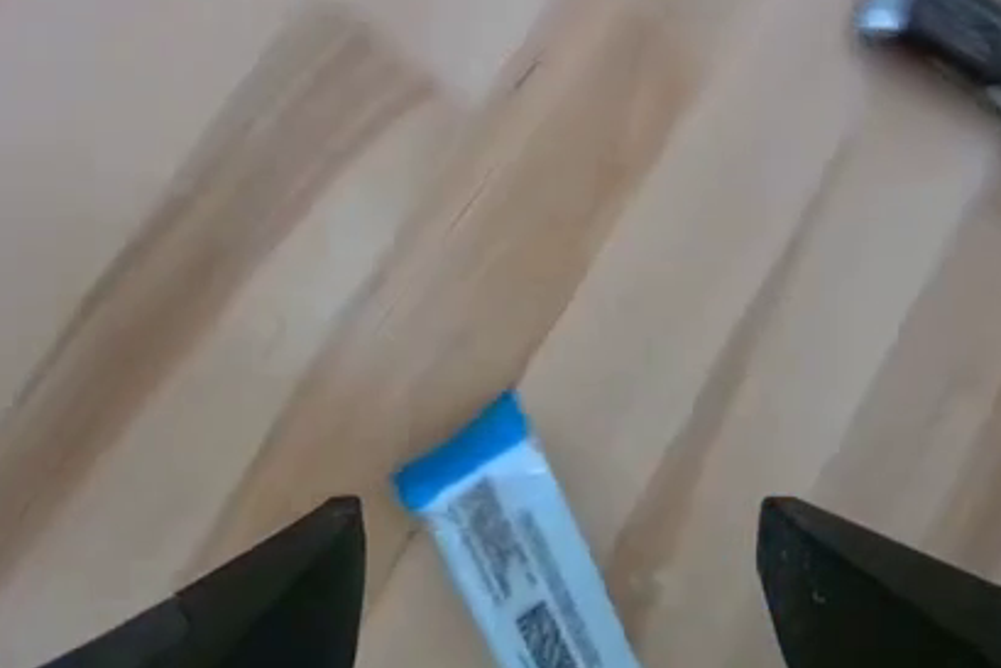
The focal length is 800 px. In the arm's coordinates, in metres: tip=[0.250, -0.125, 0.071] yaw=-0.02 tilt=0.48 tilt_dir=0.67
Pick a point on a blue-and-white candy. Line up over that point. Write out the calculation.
Blue-and-white candy: at (524, 600)
Going straight down, the gripper lands at: (419, 464)
Gap right in the image ~ 0.025 m
Gap up in the image ~ -0.033 m
Image right, in the arm's axes = (cos(yaw), sin(yaw)) = (cos(-0.02), sin(-0.02)) = (1.000, -0.020)
Image up, in the arm's axes = (-sin(yaw), cos(yaw)) = (0.020, 1.000)
Move = gap right * image right + gap up * image up = 0.025 * (1.000, -0.020) + (-0.033) * (0.020, 1.000) = (0.024, -0.034) m
New position = tip + move = (0.250, -0.125) + (0.024, -0.034) = (0.274, -0.159) m
Length of the move = sqrt(0.024**2 + (-0.034)**2) = 0.042 m
Lined up before the move (within 0.02 m)? 0.042 >= 0.02, so no
